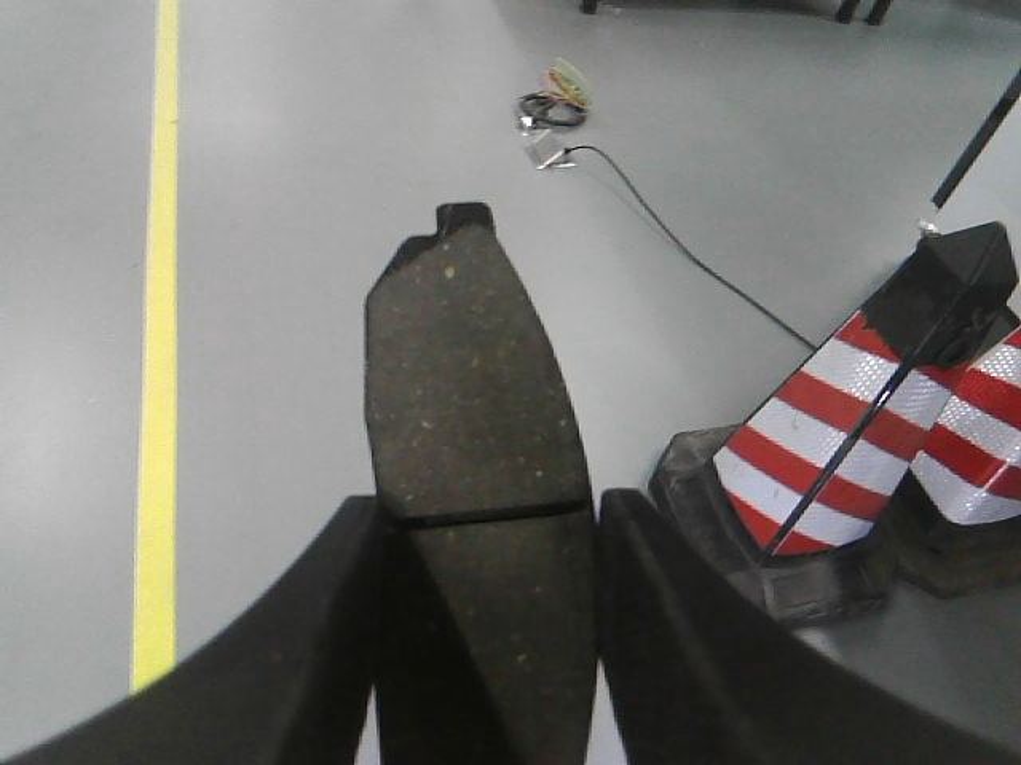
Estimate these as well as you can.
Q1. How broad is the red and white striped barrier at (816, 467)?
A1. 22.6 cm

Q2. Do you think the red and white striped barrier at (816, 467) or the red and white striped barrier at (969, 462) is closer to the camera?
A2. the red and white striped barrier at (816, 467)

